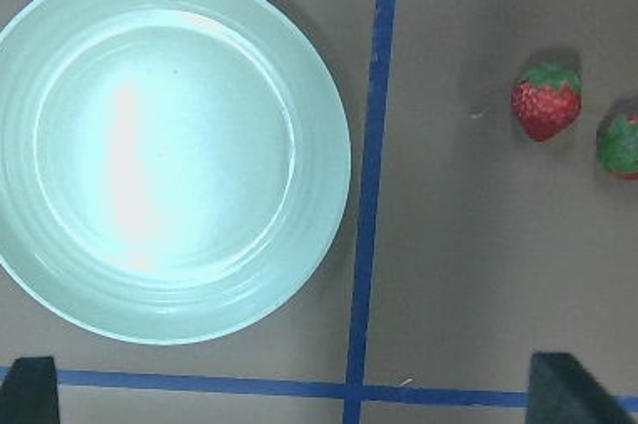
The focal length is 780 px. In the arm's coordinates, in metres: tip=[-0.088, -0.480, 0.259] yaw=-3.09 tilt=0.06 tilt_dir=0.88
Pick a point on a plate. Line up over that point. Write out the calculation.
Plate: pixel (157, 152)
Spot straight below the gripper: (289, 136)
Gap right in the image ≈ -0.070 m
Gap up in the image ≈ -0.009 m
Image right, in the arm's axes = (cos(yaw), sin(yaw)) = (cos(-3.09), sin(-3.09)) = (-0.999, -0.052)
Image up, in the arm's axes = (-sin(yaw), cos(yaw)) = (0.052, -0.999)
Move = gap right · image right + gap up · image up = -0.070 · (-0.999, -0.052) + (-0.009) · (0.052, -0.999) = (0.069, 0.013) m
Goal = tip + move = (-0.088, -0.480) + (0.069, 0.013) = (-0.019, -0.467) m
Distance to move = √(0.069² + 0.013²) = 0.070 m
Lined up to begin with (within 0.02 m)? 0.070 ≥ 0.02, so no
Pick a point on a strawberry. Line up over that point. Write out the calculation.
Strawberry: pixel (546, 94)
Spot straight below the gripper: (289, 136)
Gap right in the image ≈ 0.121 m
Gap up in the image ≈ 0.024 m
Image right, in the arm's axes = (cos(yaw), sin(yaw)) = (cos(-3.09), sin(-3.09)) = (-0.999, -0.052)
Image up, in the arm's axes = (-sin(yaw), cos(yaw)) = (0.052, -0.999)
Move = gap right · image right + gap up · image up = 0.121 · (-0.999, -0.052) + 0.024 · (0.052, -0.999) = (-0.120, -0.030) m
Goal = tip + move = (-0.088, -0.480) + (-0.120, -0.030) = (-0.208, -0.510) m
Distance to move = √((-0.120)² + (-0.030)²) = 0.124 m
Lined up to begin with (within 0.02 m)? 0.124 ≥ 0.02, so no
